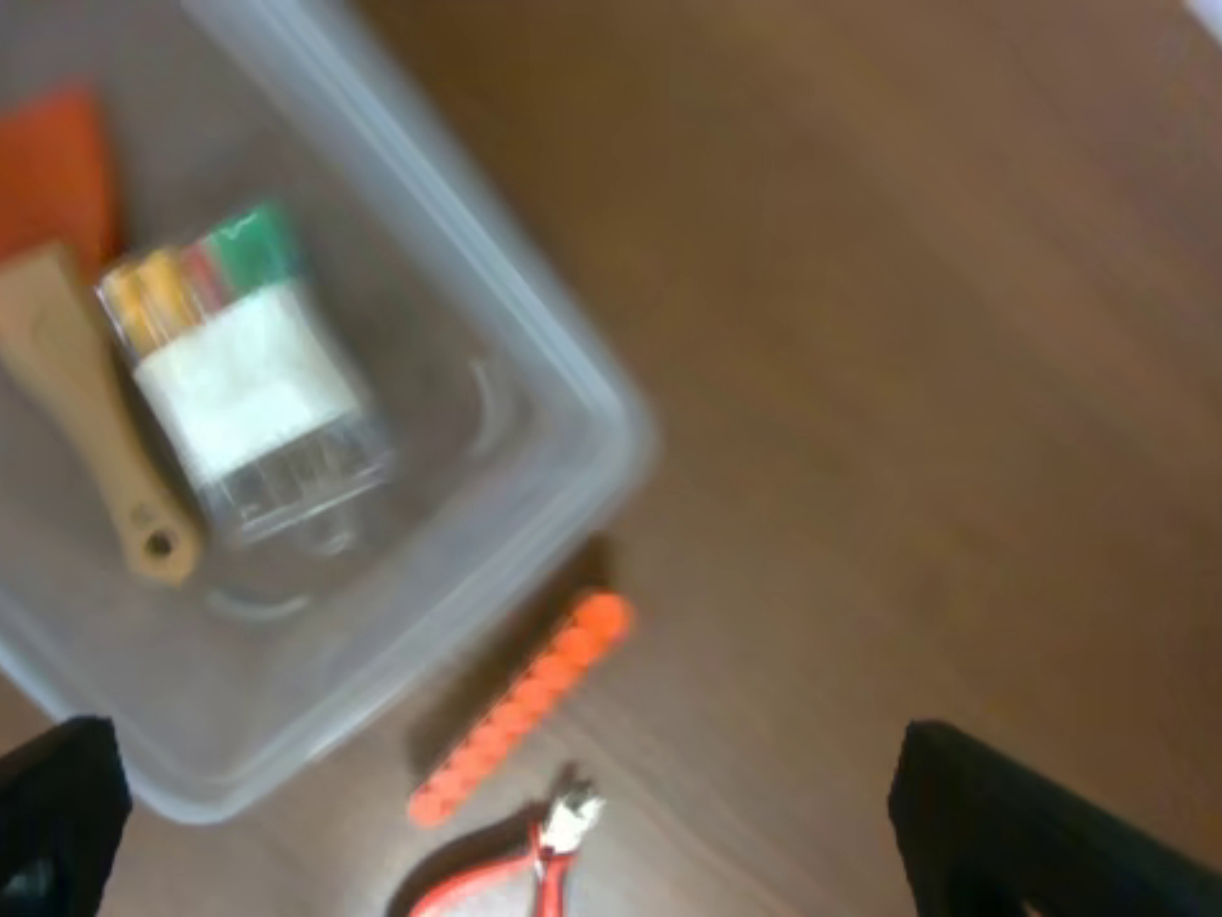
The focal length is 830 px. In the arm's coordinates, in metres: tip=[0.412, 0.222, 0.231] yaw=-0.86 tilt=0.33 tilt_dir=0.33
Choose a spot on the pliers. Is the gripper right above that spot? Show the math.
Pliers: at (553, 839)
Spot straight below the gripper: (427, 470)
Gap right in the picture ≈ 0.053 m
Gap up in the picture ≈ -0.162 m
Picture right, in the arm's axes = (cos(yaw), sin(yaw)) = (cos(-0.86), sin(-0.86)) = (0.652, -0.758)
Picture up, in the arm's axes = (-sin(yaw), cos(yaw)) = (0.758, 0.652)
Move = gap right × picture right + gap up × picture up = 0.053 × (0.652, -0.758) + (-0.162) × (0.758, 0.652) = (-0.088, -0.146) m
New position = tip + move = (0.412, 0.222) + (-0.088, -0.146) = (0.324, 0.076) m
Length of the move = √((-0.088)² + (-0.146)²) = 0.170 m
Lined up (within 0.02 m)? 0.170 ≥ 0.02, so no
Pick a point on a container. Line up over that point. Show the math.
Container: at (238, 666)
Spot straight below the gripper: (427, 470)
Gap right in the picture ≈ -0.078 m
Gap up in the picture ≈ -0.080 m
Picture right, in the arm's axes = (cos(yaw), sin(yaw)) = (cos(-0.86), sin(-0.86)) = (0.652, -0.758)
Picture up, in the arm's axes = (-sin(yaw), cos(yaw)) = (0.758, 0.652)
Move = gap right × picture right + gap up × picture up = -0.078 × (0.652, -0.758) + (-0.080) × (0.758, 0.652) = (-0.111, 0.007) m
New position = tip + move = (0.412, 0.222) + (-0.111, 0.007) = (0.301, 0.229) m
Length of the move = √((-0.111)² + 0.007²) = 0.111 m
Lined up to begin with (within 0.02 m)? 0.111 ≥ 0.02, so no
